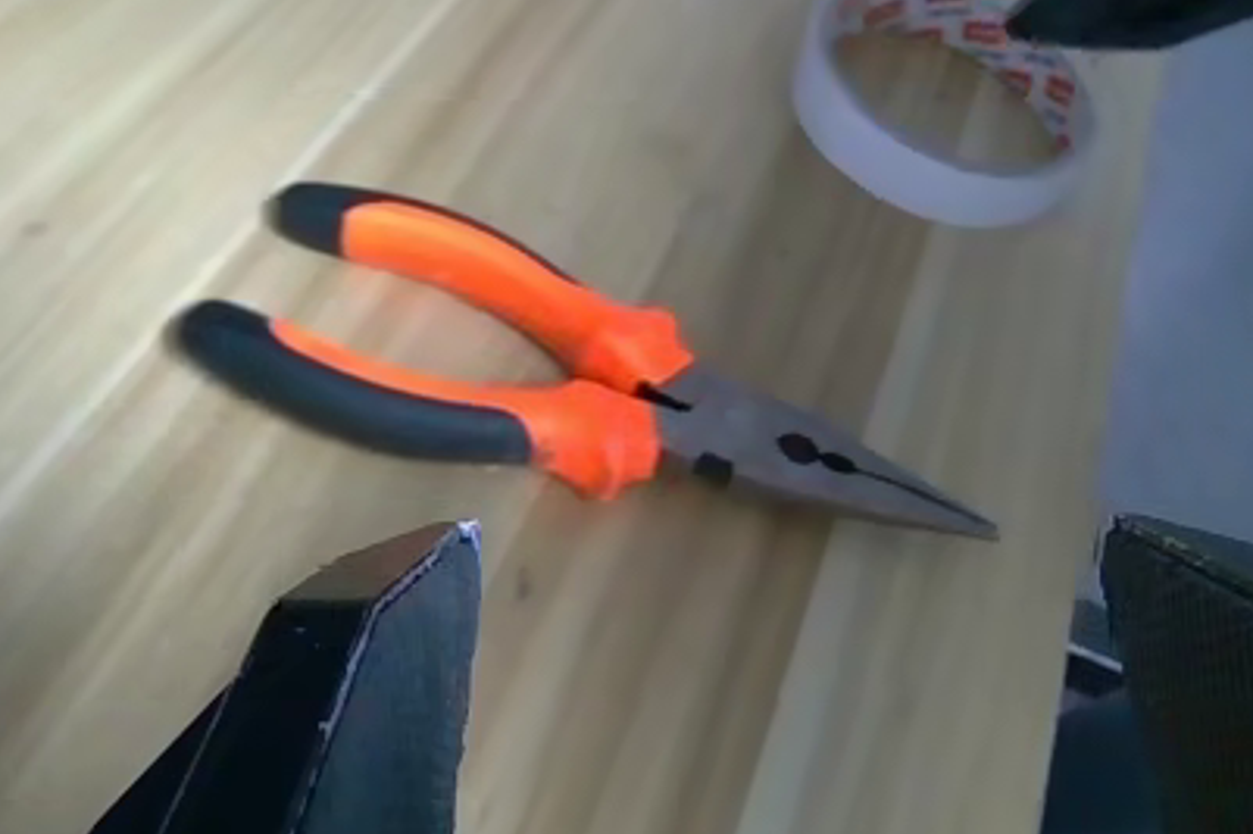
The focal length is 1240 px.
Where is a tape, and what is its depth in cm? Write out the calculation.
Position in the image: (935, 185)
Edge pixels: (803, 42), (1085, 167)
Apparent span = sqrt((1085 - 803)^2 + (167 - 42)^2) = 308 px
True span ≈ 8.5 cm
Distance = focal length * true span / apparent span = 1240 * 8.5 / 308 = 34.2 cm
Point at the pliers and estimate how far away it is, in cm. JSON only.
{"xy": [642, 404], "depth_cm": 24.6}
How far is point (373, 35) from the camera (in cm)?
31.8
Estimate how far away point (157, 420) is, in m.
0.24
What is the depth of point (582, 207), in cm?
30.0
